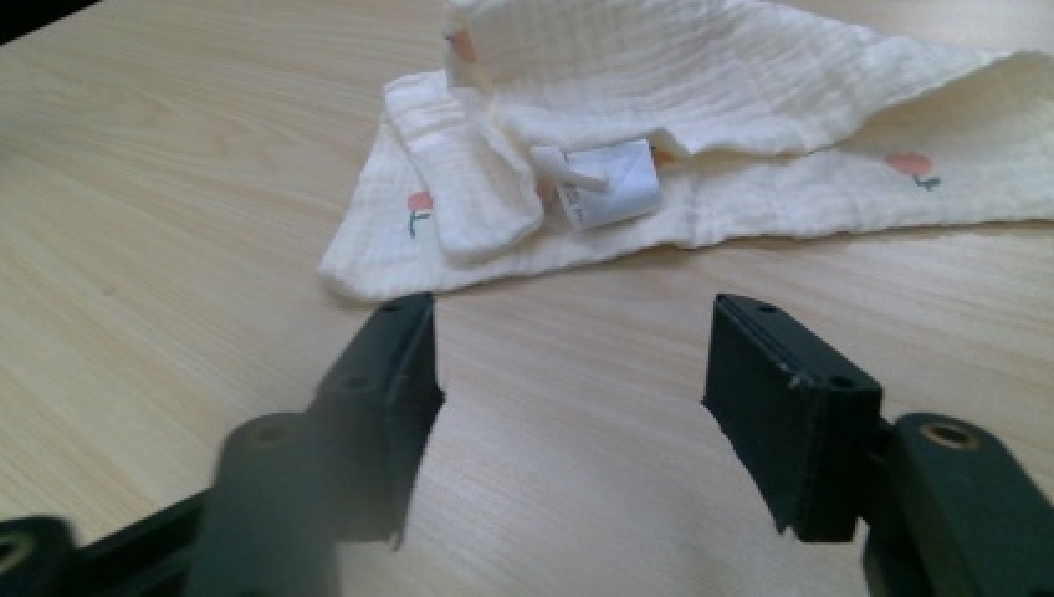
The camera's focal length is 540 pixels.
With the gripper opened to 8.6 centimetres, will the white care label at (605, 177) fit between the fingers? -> Yep
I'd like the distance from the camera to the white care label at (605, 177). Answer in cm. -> Roughly 18.2 centimetres
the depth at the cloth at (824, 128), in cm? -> Roughly 21.4 centimetres
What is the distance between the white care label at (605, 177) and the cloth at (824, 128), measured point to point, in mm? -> Roughly 101 millimetres
